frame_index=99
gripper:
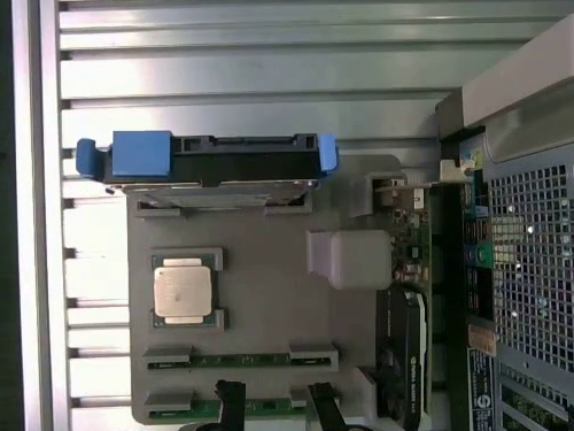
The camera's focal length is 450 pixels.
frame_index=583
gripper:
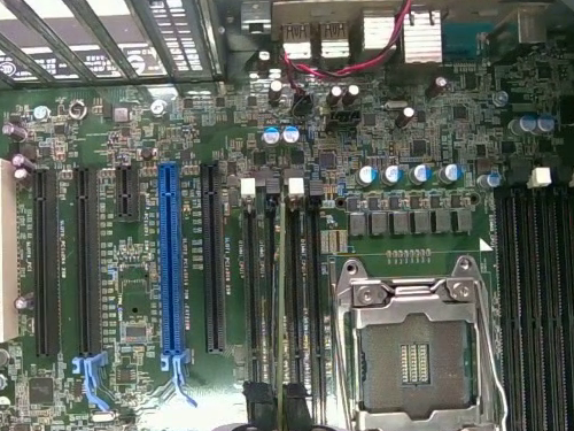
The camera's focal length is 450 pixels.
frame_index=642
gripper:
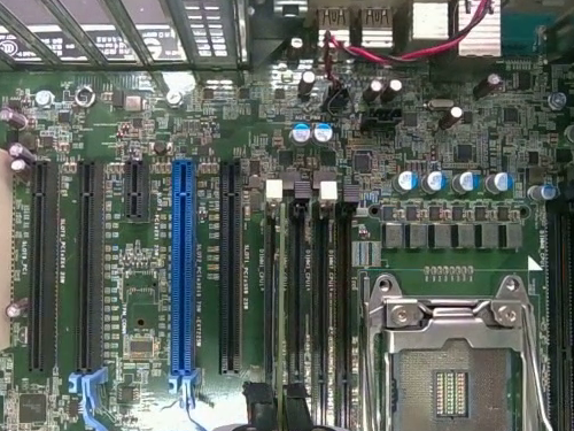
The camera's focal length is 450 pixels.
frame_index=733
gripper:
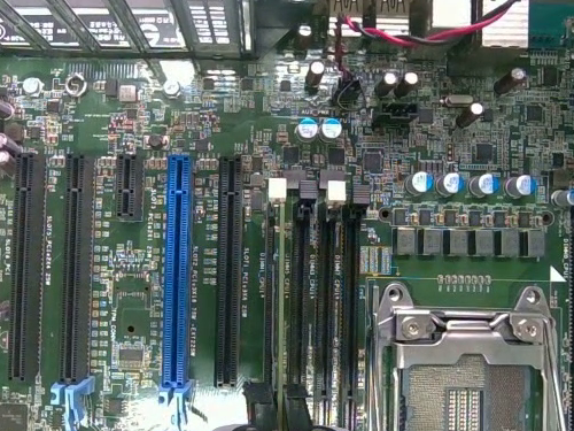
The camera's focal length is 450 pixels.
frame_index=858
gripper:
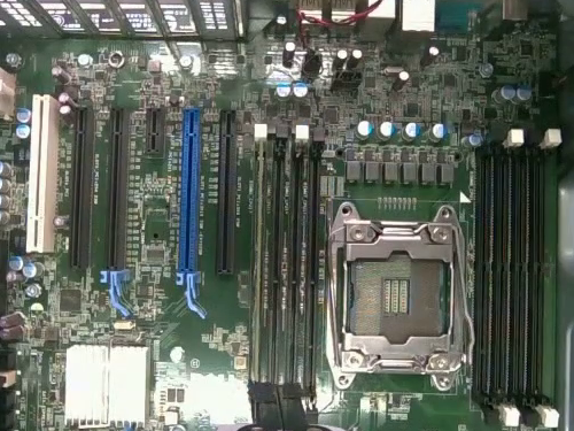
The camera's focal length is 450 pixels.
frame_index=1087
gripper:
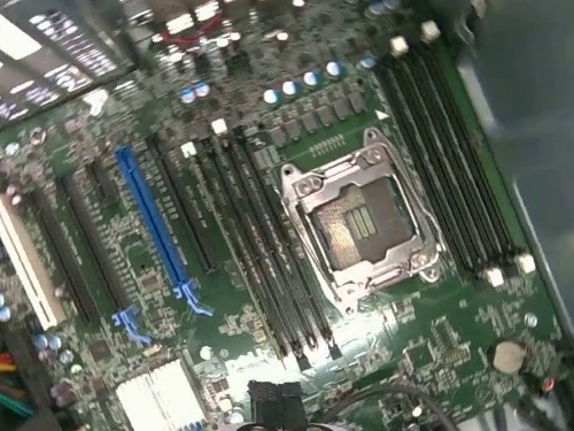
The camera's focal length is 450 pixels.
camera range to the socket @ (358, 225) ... 282 mm
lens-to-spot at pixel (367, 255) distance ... 282 mm
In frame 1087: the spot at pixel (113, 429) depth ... 276 mm
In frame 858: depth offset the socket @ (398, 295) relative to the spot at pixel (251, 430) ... 152 mm
